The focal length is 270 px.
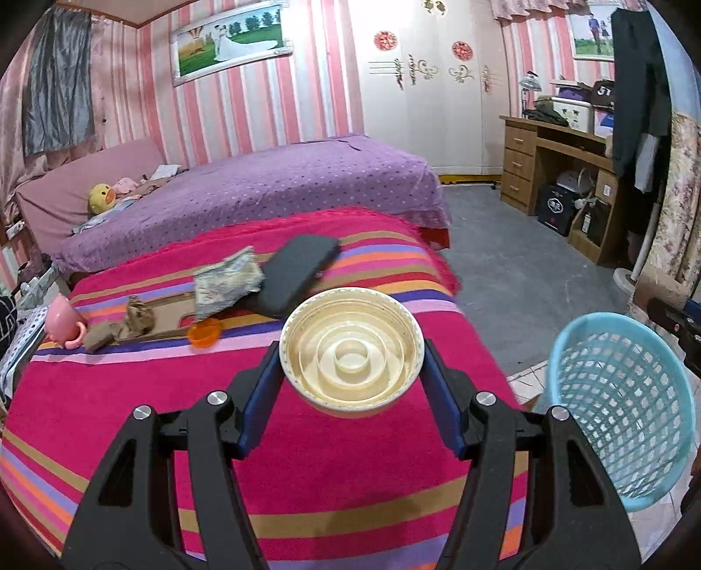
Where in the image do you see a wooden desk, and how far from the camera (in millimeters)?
(552, 166), 1466 millimeters

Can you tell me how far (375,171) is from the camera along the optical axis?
963 millimetres

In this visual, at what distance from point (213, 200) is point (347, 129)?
84.02 inches

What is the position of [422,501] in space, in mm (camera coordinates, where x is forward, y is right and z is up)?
(122, 45, -139)

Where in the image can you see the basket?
[621,403]

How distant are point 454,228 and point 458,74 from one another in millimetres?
1629

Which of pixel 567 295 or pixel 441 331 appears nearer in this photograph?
pixel 441 331

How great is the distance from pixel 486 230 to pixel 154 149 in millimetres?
3307

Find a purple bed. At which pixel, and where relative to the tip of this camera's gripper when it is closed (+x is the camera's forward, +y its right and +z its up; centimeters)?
(285, 184), offset (82.0, -24.2, 38.6)

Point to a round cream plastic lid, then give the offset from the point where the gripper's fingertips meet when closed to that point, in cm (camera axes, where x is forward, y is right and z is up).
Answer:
(351, 350), offset (-1.9, 0.1, 0.5)

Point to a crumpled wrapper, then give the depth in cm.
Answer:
(228, 280), 31.3 cm

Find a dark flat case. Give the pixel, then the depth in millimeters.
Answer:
(298, 272), 322 millimeters

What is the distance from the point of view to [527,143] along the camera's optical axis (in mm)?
1480

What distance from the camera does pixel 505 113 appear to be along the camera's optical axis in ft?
6.686

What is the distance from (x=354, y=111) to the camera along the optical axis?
2.403 meters

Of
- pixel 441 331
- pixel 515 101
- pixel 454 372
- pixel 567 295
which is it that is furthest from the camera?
pixel 515 101

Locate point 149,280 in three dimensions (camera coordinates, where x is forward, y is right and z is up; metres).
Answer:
(0.365, -0.338, -0.002)

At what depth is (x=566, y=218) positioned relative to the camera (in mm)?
1355

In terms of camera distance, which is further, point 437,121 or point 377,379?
point 437,121

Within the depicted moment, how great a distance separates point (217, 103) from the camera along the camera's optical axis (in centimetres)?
215.5

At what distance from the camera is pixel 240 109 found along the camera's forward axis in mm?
2260

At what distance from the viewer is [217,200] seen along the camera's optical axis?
3.084ft

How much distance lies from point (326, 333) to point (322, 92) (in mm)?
2948
